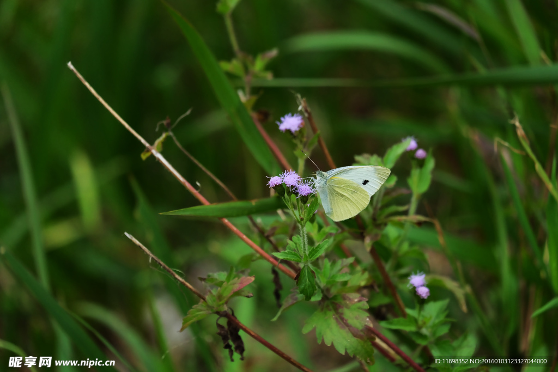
[request] How far does the green leaf at pixel 227,93 sit from the white butterfly at pixel 349,189? Round it.
[reply] Roughly 3 inches.
[request] Of the green leaf at pixel 227,93 and the spot at pixel 291,186, which sits deeper in the scene?
[reply] The green leaf at pixel 227,93.
[request] Please verify whether the lens is less than 10 inches from the bare stick at pixel 183,179.
[reply] Yes.
[request] The white butterfly — depth? Round it.
[reply] Roughly 9 inches.
